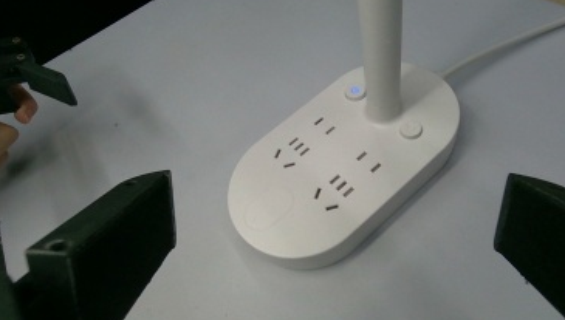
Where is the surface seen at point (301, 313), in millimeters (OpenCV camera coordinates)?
(12, 95, 210)

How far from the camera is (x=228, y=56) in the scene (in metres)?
0.361

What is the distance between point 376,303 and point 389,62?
14.3 centimetres

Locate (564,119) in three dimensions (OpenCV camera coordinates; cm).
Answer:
(19.9, -2.8, 22.5)

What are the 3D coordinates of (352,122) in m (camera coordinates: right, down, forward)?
(0.049, -0.026, 0.236)

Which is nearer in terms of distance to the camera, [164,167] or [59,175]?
[164,167]

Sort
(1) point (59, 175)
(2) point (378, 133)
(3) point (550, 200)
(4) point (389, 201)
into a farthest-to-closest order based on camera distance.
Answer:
(1) point (59, 175) > (2) point (378, 133) > (4) point (389, 201) > (3) point (550, 200)

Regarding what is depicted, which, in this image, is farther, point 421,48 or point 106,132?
point 106,132

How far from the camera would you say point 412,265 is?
0.206m

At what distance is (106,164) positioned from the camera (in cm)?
32.5

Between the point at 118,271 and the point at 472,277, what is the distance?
196mm

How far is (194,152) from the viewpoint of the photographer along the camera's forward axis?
0.996ft

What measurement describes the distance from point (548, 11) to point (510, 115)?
0.389 ft

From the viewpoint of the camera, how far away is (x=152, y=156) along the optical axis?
315mm

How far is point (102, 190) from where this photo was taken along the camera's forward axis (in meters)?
0.309

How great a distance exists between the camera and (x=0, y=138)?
0.991 ft

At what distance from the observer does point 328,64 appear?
31.5 cm

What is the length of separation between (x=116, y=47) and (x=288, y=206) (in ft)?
1.128

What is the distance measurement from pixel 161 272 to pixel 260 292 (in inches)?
3.11

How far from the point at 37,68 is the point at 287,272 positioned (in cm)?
23.8

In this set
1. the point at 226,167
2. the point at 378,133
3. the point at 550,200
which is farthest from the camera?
the point at 226,167

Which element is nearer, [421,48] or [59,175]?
[421,48]

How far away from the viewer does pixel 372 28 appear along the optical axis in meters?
0.167
